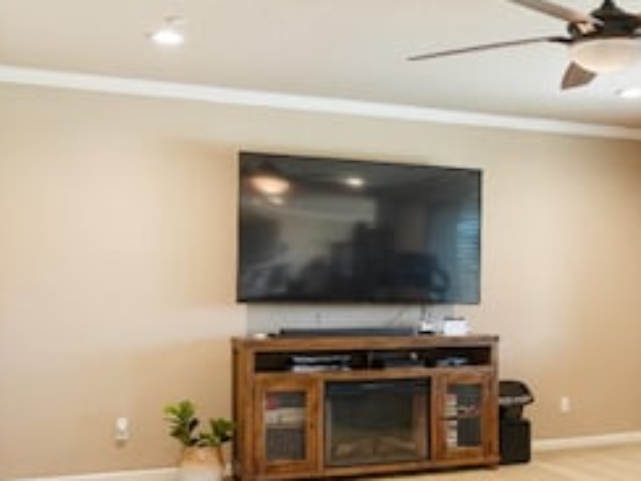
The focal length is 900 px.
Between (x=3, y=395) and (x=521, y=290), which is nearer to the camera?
(x=3, y=395)

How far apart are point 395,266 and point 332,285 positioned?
1.60 ft

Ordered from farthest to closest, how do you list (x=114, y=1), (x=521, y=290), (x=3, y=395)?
(x=521, y=290), (x=3, y=395), (x=114, y=1)

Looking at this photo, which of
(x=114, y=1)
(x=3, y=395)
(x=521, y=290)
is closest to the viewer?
(x=114, y=1)

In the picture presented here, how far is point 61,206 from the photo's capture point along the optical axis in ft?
20.1

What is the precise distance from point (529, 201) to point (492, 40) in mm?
2364

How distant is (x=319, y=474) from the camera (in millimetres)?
5896

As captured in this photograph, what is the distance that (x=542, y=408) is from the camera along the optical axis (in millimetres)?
7004

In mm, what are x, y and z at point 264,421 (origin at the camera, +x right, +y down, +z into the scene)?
(-350, 1175, 5851)

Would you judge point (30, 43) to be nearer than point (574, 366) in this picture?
Yes

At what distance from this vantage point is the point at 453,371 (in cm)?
623

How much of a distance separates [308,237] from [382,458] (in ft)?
5.30

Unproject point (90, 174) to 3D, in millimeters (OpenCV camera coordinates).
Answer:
(-1426, -392, 6202)

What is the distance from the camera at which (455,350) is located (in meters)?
6.53

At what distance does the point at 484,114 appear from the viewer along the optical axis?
6986 mm

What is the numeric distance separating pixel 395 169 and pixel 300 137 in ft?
2.30

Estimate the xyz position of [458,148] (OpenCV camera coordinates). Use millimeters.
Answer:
(1085, -706, 7018)

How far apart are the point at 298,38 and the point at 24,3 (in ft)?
4.35

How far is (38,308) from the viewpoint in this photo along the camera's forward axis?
19.8 ft

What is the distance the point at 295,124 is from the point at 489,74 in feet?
5.08

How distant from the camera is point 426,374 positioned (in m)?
6.16

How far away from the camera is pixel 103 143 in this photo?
6.25 m
